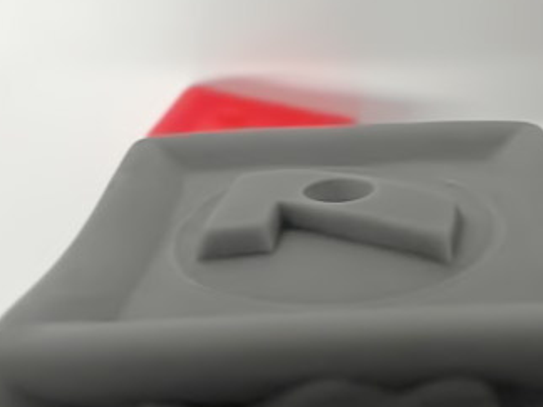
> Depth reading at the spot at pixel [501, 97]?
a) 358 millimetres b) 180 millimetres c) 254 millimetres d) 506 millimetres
c) 254 millimetres
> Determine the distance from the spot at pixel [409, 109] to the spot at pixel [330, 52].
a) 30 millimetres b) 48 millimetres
a) 30 millimetres
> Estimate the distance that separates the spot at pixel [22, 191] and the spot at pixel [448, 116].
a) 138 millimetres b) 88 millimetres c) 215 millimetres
a) 138 millimetres
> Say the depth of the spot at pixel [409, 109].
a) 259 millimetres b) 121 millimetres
a) 259 millimetres
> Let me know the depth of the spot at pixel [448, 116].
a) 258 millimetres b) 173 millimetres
a) 258 millimetres
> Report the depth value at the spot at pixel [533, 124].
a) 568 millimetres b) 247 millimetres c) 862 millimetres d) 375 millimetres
b) 247 millimetres
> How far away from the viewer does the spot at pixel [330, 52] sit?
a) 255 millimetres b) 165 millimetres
a) 255 millimetres
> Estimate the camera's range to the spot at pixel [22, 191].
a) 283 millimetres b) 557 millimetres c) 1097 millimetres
a) 283 millimetres
